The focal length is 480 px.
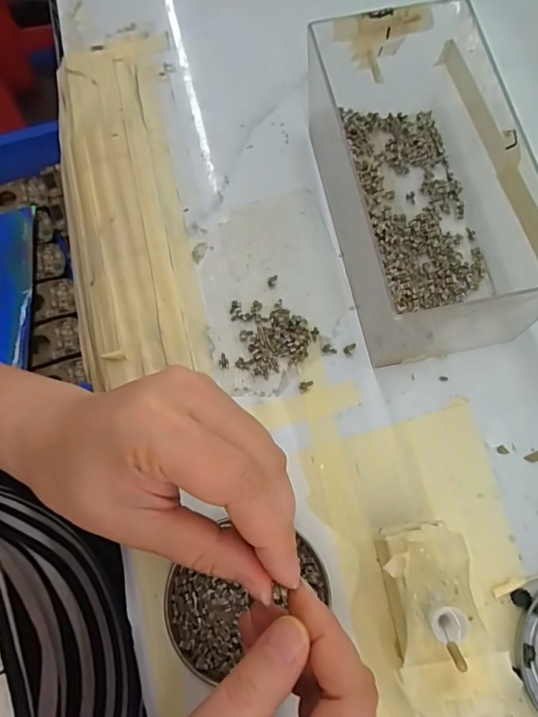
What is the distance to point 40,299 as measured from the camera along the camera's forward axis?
62.1 cm

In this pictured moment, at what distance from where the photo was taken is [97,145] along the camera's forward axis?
13.29 inches

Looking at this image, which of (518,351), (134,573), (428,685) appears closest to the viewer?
(428,685)

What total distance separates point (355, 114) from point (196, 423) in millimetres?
251

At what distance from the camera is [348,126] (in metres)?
0.322

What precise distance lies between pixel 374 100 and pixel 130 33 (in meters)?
0.193

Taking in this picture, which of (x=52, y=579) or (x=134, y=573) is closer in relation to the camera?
(x=134, y=573)

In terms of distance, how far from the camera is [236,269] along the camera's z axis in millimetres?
304

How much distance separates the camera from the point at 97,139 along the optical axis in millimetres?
340

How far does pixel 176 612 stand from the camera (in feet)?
0.759

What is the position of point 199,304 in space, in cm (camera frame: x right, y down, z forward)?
(-4.2, -3.1, 29.8)

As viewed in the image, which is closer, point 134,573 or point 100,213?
point 134,573

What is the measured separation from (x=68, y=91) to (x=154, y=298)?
18.2cm

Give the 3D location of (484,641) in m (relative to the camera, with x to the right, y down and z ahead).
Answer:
(0.094, 0.123, 0.196)

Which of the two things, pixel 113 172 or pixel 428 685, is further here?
pixel 113 172

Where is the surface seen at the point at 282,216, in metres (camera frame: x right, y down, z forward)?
(0.009, -0.089, 0.318)

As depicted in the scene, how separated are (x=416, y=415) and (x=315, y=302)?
0.293ft

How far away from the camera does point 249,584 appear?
0.166 meters

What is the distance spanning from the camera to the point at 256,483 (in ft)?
0.520

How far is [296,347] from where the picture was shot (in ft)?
0.922

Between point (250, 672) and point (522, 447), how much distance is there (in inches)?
7.33

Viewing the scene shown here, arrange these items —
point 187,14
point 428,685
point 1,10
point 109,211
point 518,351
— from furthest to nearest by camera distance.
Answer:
1. point 1,10
2. point 187,14
3. point 109,211
4. point 518,351
5. point 428,685

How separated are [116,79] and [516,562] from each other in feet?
1.321
